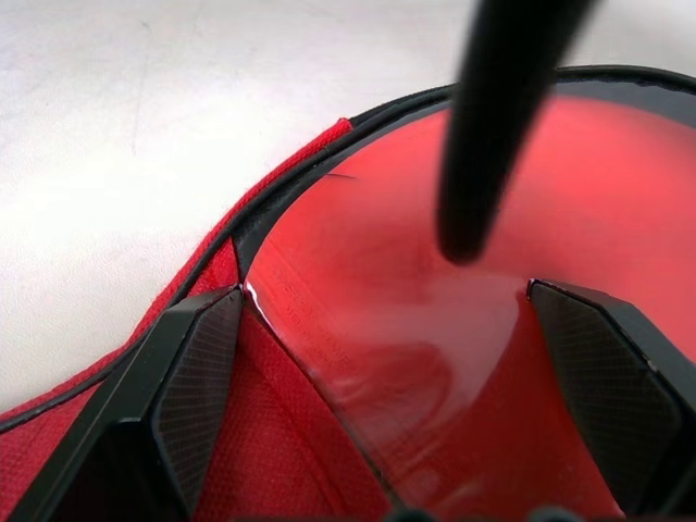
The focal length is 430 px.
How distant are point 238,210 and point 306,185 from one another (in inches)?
0.77

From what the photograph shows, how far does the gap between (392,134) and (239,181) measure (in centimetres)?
5.1

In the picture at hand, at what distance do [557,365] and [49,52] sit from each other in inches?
8.07

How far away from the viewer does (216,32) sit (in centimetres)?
17.4

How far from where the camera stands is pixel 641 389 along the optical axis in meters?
0.07

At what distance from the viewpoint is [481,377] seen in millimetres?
93

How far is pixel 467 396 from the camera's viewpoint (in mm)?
91

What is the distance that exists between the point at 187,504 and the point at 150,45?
0.556 feet

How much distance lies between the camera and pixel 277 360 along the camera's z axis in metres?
0.09

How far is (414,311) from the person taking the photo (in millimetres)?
99

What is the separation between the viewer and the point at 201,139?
0.480 feet

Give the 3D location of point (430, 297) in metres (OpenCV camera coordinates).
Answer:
(0.021, 0.009, 0.101)

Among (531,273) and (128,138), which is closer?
(531,273)

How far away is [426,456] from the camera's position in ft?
0.28

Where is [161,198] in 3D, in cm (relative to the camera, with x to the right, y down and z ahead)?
(-5.7, -2.0, 13.4)

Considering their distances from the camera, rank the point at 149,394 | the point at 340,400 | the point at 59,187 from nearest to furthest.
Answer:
the point at 149,394 → the point at 340,400 → the point at 59,187

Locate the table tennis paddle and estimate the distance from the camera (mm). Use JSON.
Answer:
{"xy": [457, 282], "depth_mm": 102}

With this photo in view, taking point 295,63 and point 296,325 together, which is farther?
point 295,63
